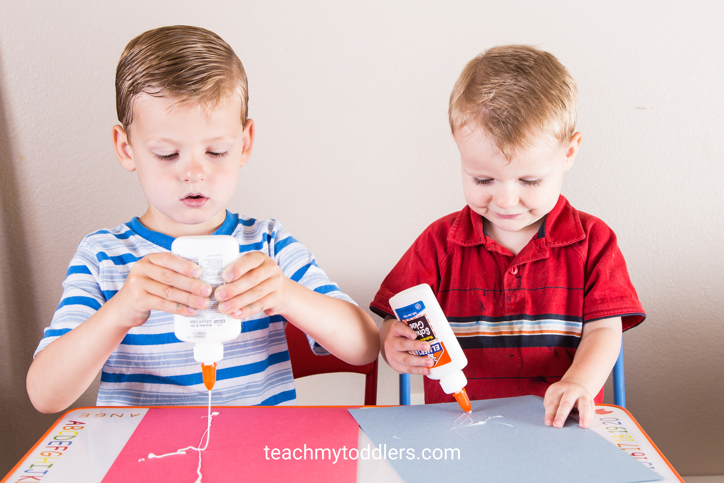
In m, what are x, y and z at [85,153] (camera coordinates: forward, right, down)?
(1.17, -0.62, -0.20)

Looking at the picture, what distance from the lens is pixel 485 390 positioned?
3.02 feet

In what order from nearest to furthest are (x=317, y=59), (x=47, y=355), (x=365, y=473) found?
(x=365, y=473) < (x=47, y=355) < (x=317, y=59)

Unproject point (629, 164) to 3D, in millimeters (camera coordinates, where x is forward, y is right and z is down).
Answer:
(1187, 609, -175)

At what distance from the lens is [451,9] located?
1136mm

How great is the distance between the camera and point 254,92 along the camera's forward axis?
116 cm

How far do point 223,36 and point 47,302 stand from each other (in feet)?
2.42

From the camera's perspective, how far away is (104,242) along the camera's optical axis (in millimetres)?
868

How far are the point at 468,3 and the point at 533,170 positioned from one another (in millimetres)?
548

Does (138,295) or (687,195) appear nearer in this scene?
(138,295)

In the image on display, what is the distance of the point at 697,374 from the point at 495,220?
0.81 m

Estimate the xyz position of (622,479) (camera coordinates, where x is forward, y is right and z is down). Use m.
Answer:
(0.53, 0.27, 0.24)

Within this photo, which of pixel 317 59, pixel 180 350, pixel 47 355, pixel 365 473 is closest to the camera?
pixel 365 473

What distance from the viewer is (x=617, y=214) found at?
3.96ft

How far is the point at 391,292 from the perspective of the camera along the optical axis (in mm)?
938

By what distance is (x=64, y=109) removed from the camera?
1.15 meters

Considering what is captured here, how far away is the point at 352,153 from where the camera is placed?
46.9 inches

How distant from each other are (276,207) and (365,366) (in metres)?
0.44

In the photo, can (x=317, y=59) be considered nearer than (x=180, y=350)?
No

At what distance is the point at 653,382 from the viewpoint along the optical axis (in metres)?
1.28

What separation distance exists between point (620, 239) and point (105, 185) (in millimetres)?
1196

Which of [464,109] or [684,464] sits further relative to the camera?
[684,464]

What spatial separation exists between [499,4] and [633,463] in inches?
37.3
